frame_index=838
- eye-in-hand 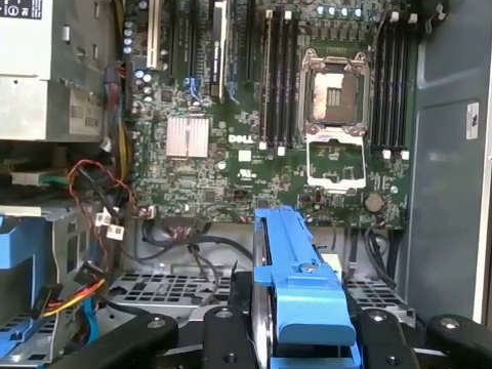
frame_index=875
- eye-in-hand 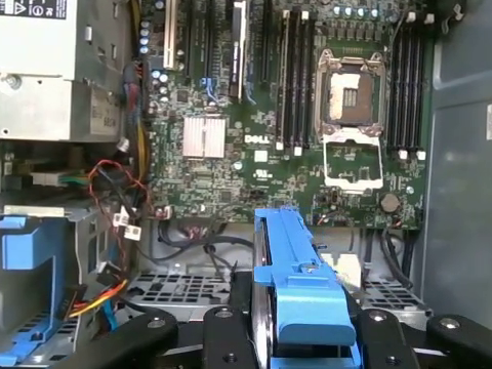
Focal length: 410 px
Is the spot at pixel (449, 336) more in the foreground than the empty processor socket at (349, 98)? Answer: Yes
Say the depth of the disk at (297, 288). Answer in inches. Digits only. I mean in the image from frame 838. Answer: 4.3
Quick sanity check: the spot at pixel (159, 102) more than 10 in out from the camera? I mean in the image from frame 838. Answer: Yes
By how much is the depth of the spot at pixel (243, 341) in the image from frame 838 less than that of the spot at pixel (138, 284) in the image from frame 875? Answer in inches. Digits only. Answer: 13.0
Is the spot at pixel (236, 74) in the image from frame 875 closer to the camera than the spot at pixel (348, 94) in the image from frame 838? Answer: Yes
